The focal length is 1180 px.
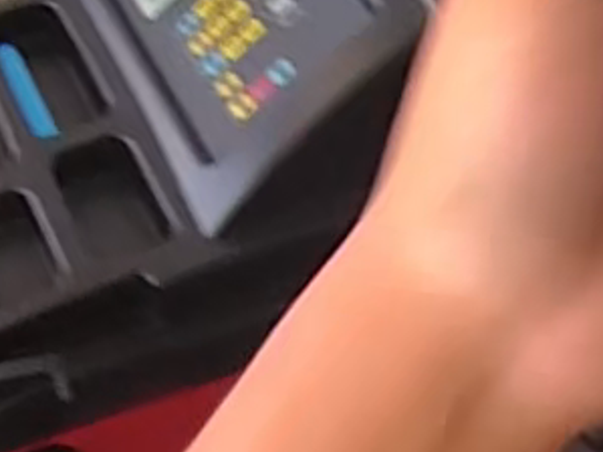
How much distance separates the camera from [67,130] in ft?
3.309

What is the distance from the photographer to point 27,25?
42.77 inches

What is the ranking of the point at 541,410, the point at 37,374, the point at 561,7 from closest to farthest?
the point at 561,7
the point at 541,410
the point at 37,374

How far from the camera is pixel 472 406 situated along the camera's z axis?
0.232 meters

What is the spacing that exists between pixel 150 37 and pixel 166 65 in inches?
1.54

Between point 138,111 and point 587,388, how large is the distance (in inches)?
32.30

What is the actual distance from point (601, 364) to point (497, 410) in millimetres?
21

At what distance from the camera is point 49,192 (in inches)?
37.30

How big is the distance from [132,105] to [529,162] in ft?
2.757

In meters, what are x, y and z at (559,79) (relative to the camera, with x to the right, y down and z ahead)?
(0.042, -0.025, 0.207)

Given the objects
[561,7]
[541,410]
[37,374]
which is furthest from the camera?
[37,374]

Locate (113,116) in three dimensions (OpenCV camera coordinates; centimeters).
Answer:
(-16.5, -9.7, 102.2)

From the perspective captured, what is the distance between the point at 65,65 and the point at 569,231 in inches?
35.43

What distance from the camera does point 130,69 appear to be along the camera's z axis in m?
1.043

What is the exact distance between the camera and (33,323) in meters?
0.911

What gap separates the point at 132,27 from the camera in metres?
1.065

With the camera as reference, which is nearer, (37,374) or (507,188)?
(507,188)

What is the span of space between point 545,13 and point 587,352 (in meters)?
0.064

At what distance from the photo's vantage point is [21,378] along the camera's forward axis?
91.7 cm

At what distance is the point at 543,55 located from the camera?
205 mm

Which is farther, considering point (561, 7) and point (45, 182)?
point (45, 182)

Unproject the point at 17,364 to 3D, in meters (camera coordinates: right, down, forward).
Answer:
(-0.224, 0.110, 0.911)

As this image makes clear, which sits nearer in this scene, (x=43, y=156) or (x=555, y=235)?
(x=555, y=235)
